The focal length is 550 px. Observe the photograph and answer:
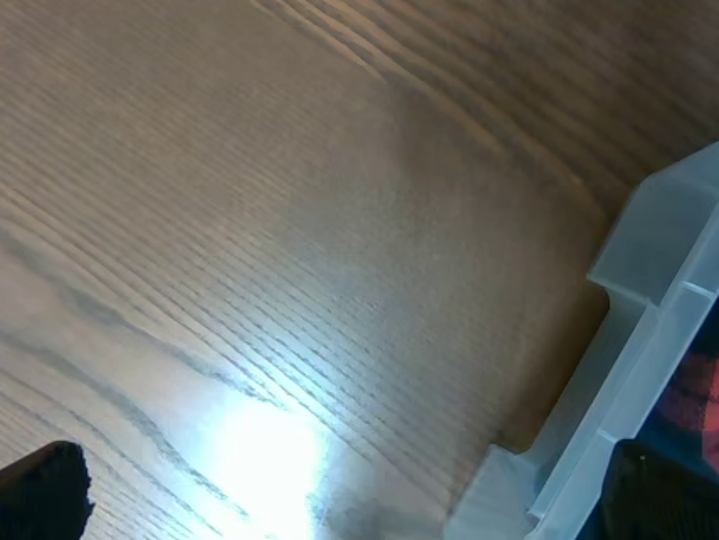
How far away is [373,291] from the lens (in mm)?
300

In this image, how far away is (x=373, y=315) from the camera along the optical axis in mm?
301

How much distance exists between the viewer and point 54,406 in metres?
0.313

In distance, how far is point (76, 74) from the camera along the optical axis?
0.303 m

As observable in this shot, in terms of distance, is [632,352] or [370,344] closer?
[632,352]

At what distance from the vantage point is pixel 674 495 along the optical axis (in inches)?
2.91

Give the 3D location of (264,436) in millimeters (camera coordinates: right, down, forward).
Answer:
(-54, 95, 307)

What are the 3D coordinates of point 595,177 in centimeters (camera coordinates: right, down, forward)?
(12.3, -4.8, 29.0)

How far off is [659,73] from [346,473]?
269 millimetres

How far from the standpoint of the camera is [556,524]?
6.62 inches

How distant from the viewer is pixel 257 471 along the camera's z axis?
0.308 metres

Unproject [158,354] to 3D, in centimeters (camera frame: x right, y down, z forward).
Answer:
(-11.6, 4.8, 30.8)

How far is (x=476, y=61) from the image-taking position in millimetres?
290

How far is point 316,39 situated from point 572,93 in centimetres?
13.8

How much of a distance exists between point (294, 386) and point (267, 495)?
0.066m

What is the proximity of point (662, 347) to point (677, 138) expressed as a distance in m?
0.172

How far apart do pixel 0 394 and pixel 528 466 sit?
310 mm

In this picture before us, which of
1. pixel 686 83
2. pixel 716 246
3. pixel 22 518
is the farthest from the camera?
pixel 686 83

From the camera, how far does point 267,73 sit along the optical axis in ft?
0.976

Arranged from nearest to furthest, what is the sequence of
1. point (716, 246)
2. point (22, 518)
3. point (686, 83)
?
point (22, 518), point (716, 246), point (686, 83)

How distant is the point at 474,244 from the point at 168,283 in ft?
0.563

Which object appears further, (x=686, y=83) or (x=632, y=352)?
(x=686, y=83)
